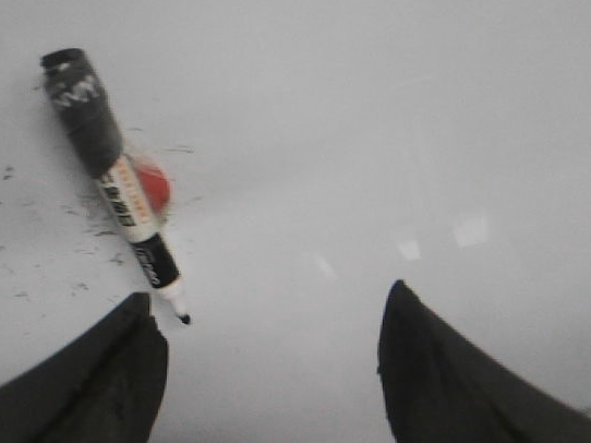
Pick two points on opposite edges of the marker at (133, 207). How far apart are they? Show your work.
Real size ≈ 13.9 cm
Endpoints: (56, 51), (190, 321)
Size in pixels = √((190 - 56)² + (321 - 51)²) = 301 px
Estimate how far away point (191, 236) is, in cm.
26.8
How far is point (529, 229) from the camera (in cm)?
30.0
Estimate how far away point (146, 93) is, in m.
0.229
